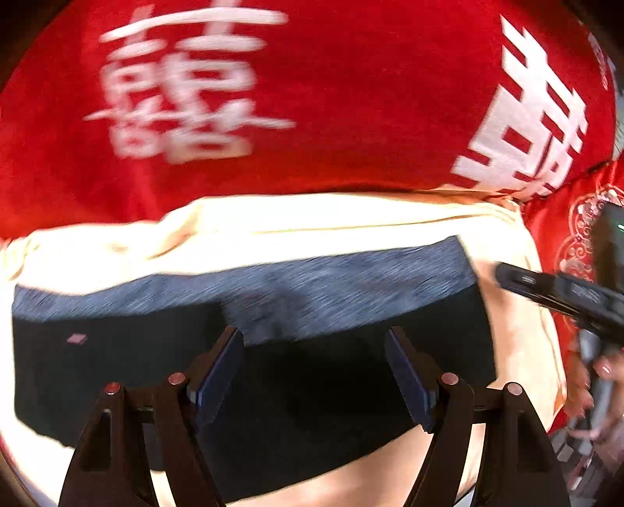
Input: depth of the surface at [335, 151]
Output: 0.189 meters.
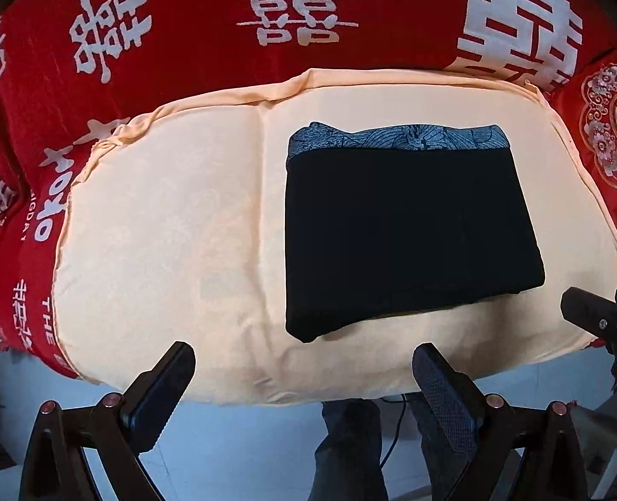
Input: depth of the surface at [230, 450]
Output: 0.686 meters.
